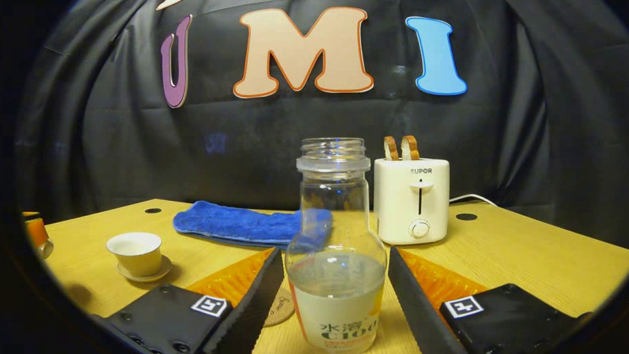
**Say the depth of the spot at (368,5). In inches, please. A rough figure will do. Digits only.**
17

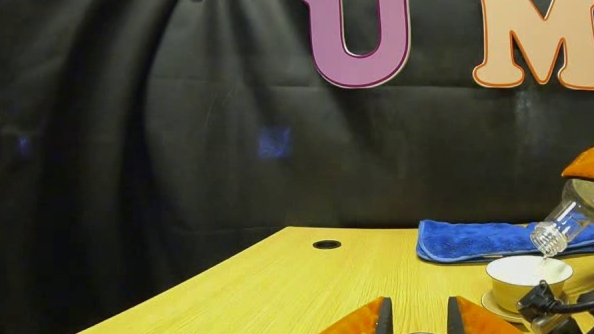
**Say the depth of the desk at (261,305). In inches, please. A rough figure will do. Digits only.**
13

